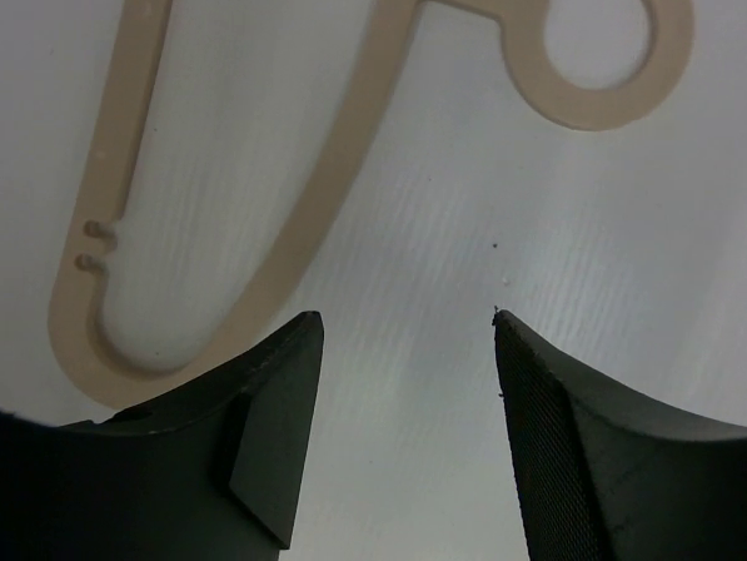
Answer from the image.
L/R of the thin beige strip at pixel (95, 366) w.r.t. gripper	left
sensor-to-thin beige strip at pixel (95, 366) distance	21.1 centimetres
